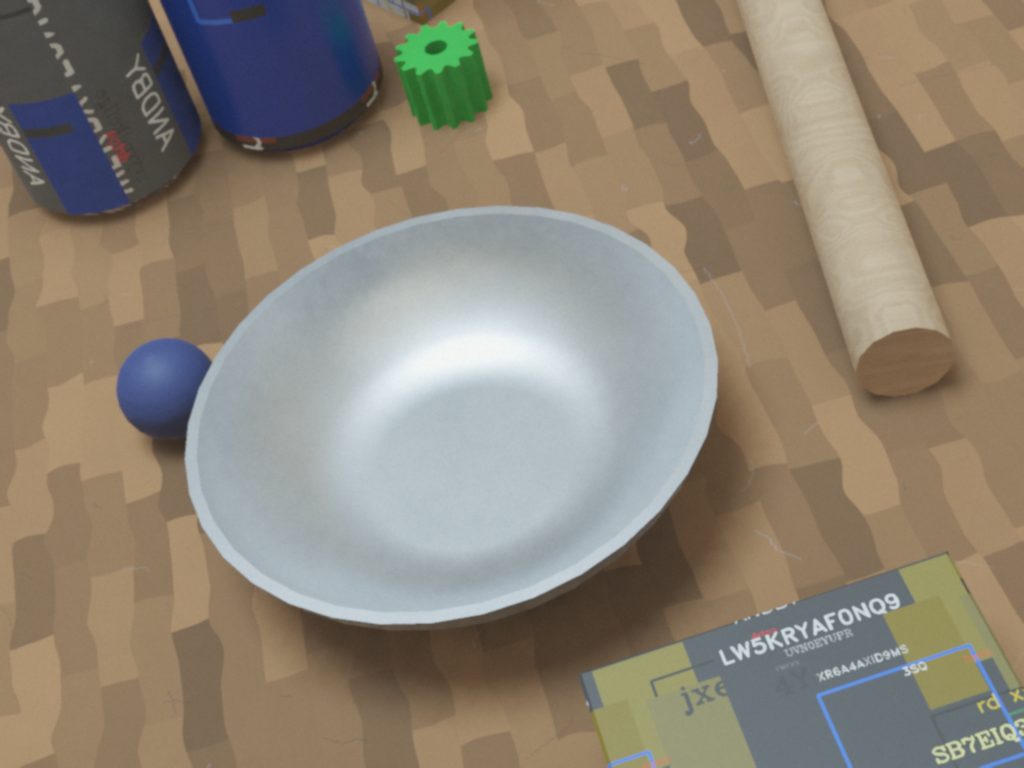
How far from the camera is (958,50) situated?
49.3 centimetres

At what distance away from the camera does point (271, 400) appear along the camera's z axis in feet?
1.404

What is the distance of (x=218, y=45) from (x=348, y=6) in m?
0.043

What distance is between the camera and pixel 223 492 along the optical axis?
400 millimetres

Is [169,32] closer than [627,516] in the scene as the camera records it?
No

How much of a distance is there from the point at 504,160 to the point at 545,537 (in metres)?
0.151

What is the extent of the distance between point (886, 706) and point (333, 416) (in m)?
0.178

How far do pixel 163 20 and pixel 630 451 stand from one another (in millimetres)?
292

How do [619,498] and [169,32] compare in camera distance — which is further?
[169,32]

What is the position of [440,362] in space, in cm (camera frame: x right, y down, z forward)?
(-2.0, -0.6, 44.3)

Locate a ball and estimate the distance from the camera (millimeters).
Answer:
[161, 386], 431 millimeters

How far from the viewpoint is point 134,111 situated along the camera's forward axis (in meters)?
0.499

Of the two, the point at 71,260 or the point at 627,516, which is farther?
the point at 71,260

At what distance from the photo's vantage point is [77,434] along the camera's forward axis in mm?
461

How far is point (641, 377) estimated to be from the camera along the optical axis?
41.5cm

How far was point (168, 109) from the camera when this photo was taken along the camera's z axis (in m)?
0.512

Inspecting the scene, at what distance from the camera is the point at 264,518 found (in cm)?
40.4

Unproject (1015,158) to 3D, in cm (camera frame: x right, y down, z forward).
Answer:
(14.4, -6.4, 45.7)
